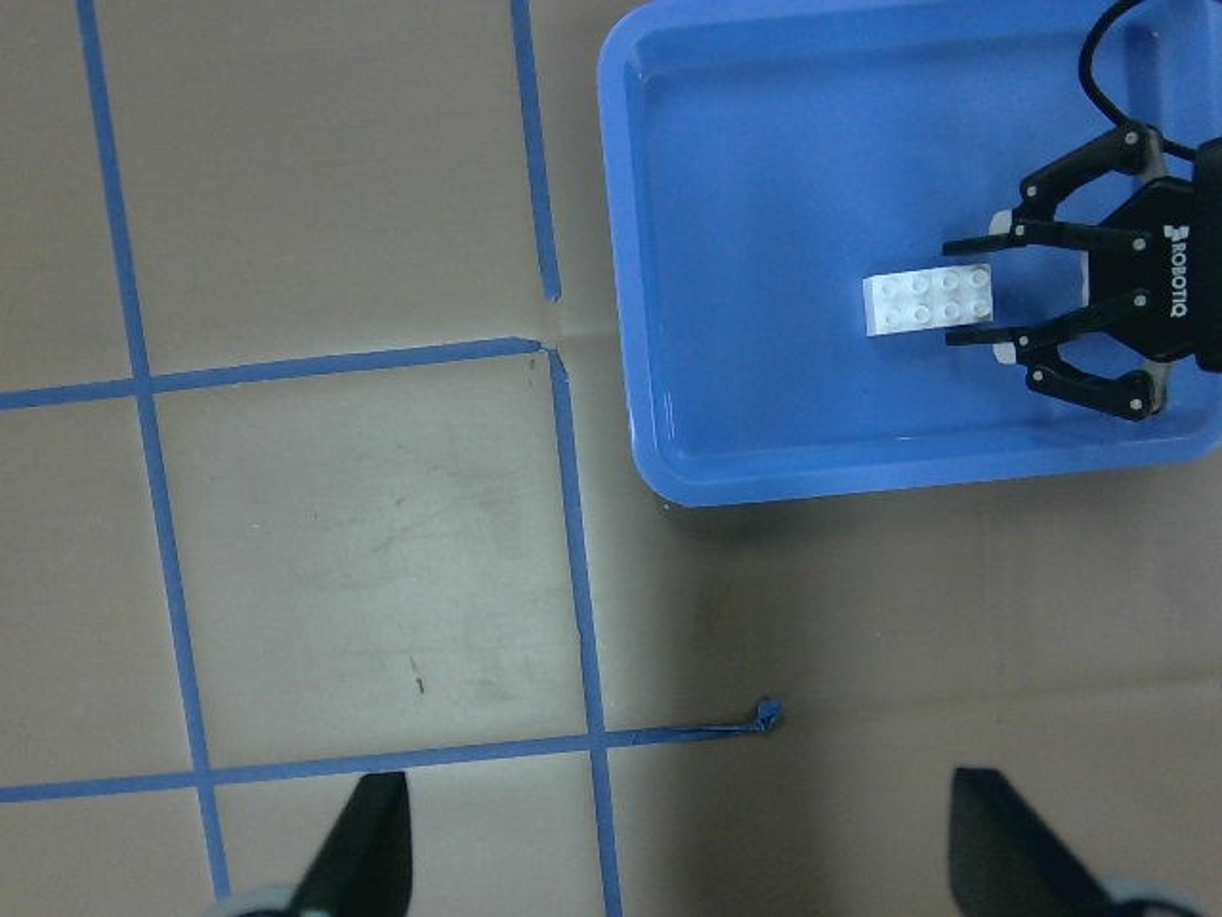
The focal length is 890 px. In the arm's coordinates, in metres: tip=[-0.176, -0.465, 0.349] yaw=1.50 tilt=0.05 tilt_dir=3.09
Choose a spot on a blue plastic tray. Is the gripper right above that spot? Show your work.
Blue plastic tray: at (799, 148)
Where the gripper would land: (643, 519)
Offset right in the image ≈ 0.090 m
Offset up in the image ≈ 0.209 m
Image right, in the arm's axes = (cos(yaw), sin(yaw)) = (cos(1.50), sin(1.50)) = (0.071, 0.997)
Image up, in the arm's axes = (-sin(yaw), cos(yaw)) = (-0.997, 0.071)
Move = offset right × image right + offset up × image up = 0.090 × (0.071, 0.997) + 0.209 × (-0.997, 0.071) = (-0.202, 0.105) m
Target = tip + move = (-0.176, -0.465) + (-0.202, 0.105) = (-0.378, -0.360) m
Distance to move = √((-0.202)² + 0.105²) = 0.228 m
Lined up (within 0.02 m)? 0.228 ≥ 0.02, so no
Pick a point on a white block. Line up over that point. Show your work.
White block: at (944, 297)
Where the gripper would land: (643, 519)
Offset right in the image ≈ 0.167 m
Offset up in the image ≈ 0.123 m
Image right, in the arm's axes = (cos(yaw), sin(yaw)) = (cos(1.50), sin(1.50)) = (0.071, 0.997)
Image up, in the arm's axes = (-sin(yaw), cos(yaw)) = (-0.997, 0.071)
Move = offset right × image right + offset up × image up = 0.167 × (0.071, 0.997) + 0.123 × (-0.997, 0.071) = (-0.111, 0.175) m
Target = tip + move = (-0.176, -0.465) + (-0.111, 0.175) = (-0.287, -0.290) m
Distance to move = √((-0.111)² + 0.175²) = 0.207 m
Already lined up (within 0.02 m)? 0.207 ≥ 0.02, so no
